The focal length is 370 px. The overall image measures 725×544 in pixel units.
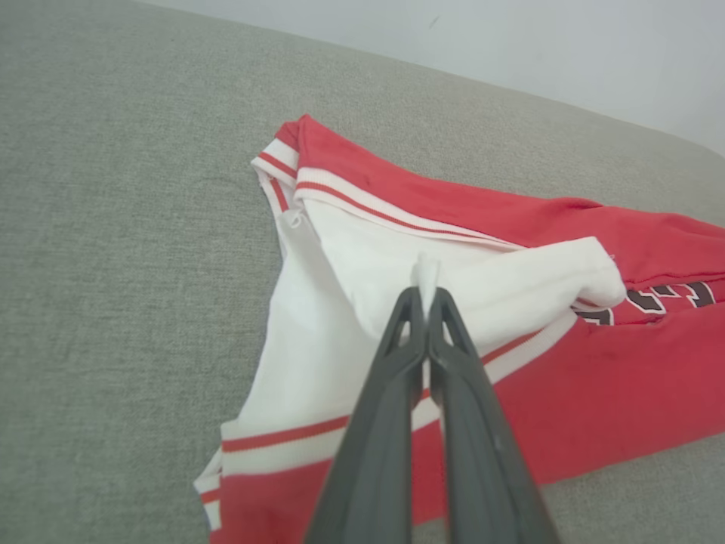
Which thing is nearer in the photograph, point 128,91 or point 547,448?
point 547,448

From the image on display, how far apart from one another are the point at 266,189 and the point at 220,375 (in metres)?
0.093

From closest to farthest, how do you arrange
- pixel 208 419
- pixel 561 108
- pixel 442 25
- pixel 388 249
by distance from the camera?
pixel 208 419, pixel 388 249, pixel 561 108, pixel 442 25

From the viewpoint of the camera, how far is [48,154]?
7.34 inches

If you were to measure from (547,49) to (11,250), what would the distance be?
2.220 ft

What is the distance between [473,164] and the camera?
0.254 meters

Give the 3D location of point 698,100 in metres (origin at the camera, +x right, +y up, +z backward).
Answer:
(0.660, 0.340, -0.625)

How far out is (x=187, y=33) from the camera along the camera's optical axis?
295 mm

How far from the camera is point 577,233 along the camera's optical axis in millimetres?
217

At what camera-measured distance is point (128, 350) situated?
0.478 feet

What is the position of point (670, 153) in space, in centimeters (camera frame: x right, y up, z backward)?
(36.0, 14.0, -38.2)

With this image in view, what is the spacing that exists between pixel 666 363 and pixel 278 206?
22.7 cm

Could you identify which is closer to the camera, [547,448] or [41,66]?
[547,448]

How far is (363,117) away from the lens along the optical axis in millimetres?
259

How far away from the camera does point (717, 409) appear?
0.179m

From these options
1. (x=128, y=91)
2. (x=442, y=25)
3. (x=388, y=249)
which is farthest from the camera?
(x=442, y=25)

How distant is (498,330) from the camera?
5.38 inches

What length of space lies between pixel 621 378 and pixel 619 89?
669 millimetres

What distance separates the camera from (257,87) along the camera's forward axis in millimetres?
256

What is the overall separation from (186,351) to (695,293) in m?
0.295

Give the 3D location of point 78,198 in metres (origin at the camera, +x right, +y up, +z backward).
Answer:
(-0.124, 0.033, -0.175)

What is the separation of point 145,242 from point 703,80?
0.918m

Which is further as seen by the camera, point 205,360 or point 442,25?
point 442,25
